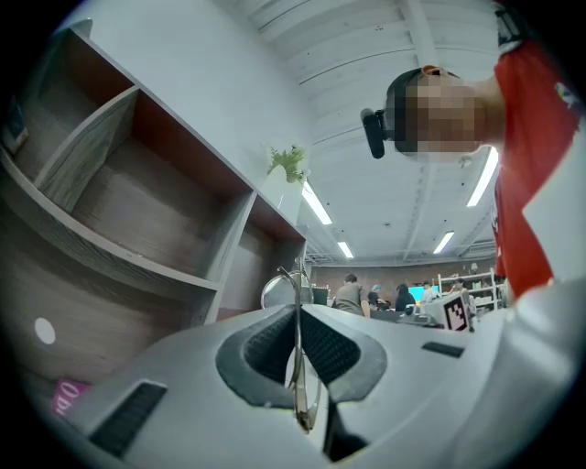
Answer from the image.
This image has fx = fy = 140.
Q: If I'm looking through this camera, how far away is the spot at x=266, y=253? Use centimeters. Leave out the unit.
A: 49.3
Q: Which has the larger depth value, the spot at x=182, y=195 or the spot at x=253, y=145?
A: spot at x=253, y=145
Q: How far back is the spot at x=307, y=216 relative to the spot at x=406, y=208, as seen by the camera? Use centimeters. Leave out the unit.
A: 94.6
